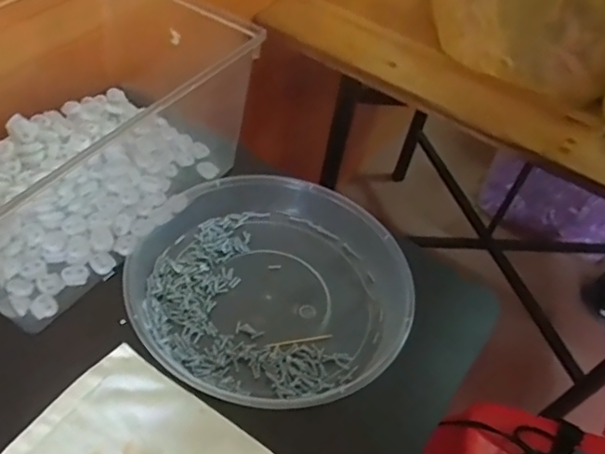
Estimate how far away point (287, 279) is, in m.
0.45
